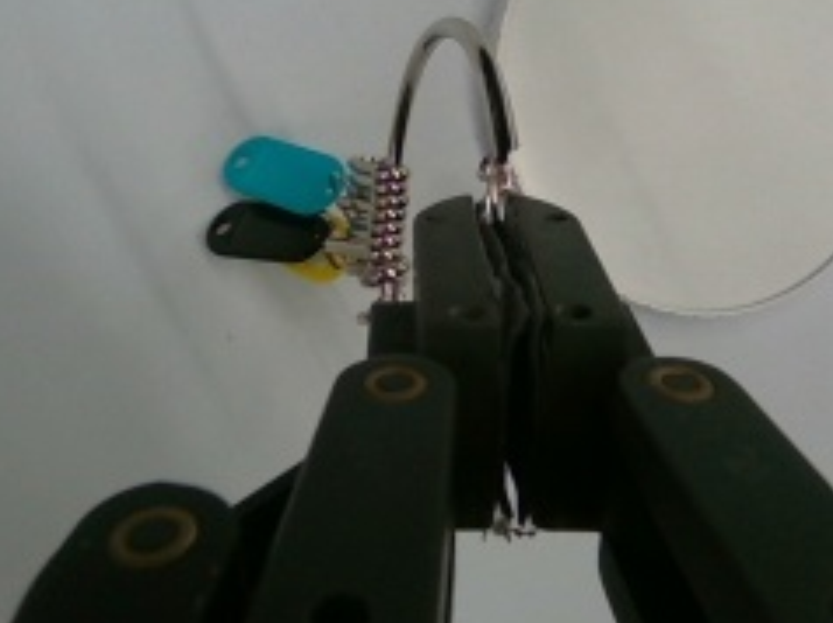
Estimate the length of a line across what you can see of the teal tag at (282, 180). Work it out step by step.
Real size ≈ 2.1 cm
Edge pixels: (274, 205), (294, 146)
Size in pixels = sqrt((294 - 274)^2 + (205 - 146)^2) = 62 px
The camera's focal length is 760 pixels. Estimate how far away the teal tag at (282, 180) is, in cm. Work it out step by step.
Depth = focal length * real size / size in pixels = 760 * 2.1 / 62 = 25.7 cm
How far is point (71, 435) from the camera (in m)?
0.249
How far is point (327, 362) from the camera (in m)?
0.267
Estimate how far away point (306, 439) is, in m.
0.266
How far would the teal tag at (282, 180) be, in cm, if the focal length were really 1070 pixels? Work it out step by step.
Depth = focal length * real size / size in pixels = 1070 * 2.1 / 62 = 36.2 cm
